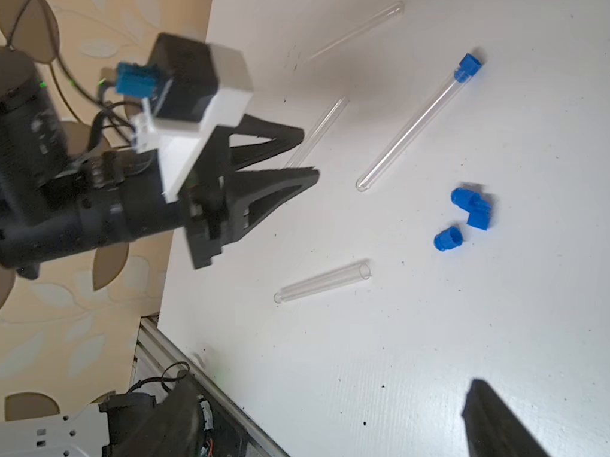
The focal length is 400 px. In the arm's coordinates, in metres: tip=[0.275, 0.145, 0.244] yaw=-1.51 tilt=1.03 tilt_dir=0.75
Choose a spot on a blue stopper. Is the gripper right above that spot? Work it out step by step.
Blue stopper: at (469, 64)
Spot straight below the gripper: (599, 337)
Error right in the image ≈ -0.061 m
Error up in the image ≈ 0.197 m
Image right, in the arm's axes = (cos(yaw), sin(yaw)) = (cos(-1.51), sin(-1.51)) = (0.061, -0.998)
Image up, in the arm's axes = (-sin(yaw), cos(yaw)) = (0.998, 0.061)
Move = error right × image right + error up × image up = -0.061 × (0.061, -0.998) + 0.197 × (0.998, 0.061) = (0.193, 0.073) m
Target = tip + move = (0.275, 0.145) + (0.193, 0.073) = (0.468, 0.218) m
Length of the move = √(0.193² + 0.073²) = 0.206 m
Lined up (within 0.02 m)? 0.206 ≥ 0.02, so no
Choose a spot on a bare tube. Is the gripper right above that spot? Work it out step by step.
Bare tube: at (392, 10)
Spot straight below the gripper: (599, 337)
Error right in the image ≈ -0.141 m
Error up in the image ≈ 0.293 m
Image right, in the arm's axes = (cos(yaw), sin(yaw)) = (cos(-1.51), sin(-1.51)) = (0.061, -0.998)
Image up, in the arm's axes = (-sin(yaw), cos(yaw)) = (0.998, 0.061)
Move = error right × image right + error up × image up = -0.141 × (0.061, -0.998) + 0.293 × (0.998, 0.061) = (0.284, 0.159) m
Target = tip + move = (0.275, 0.145) + (0.284, 0.159) = (0.559, 0.304) m
Length of the move = √(0.284² + 0.159²) = 0.325 m
Lined up (within 0.02 m)? 0.325 ≥ 0.02, so no
